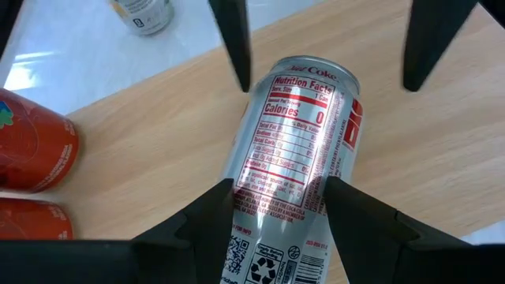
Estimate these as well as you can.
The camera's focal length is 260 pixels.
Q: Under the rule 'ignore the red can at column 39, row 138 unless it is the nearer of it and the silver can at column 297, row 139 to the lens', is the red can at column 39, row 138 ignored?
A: yes
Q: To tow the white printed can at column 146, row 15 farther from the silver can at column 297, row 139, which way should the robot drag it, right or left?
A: left
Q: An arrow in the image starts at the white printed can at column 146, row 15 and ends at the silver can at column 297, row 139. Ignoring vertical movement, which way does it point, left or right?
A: right
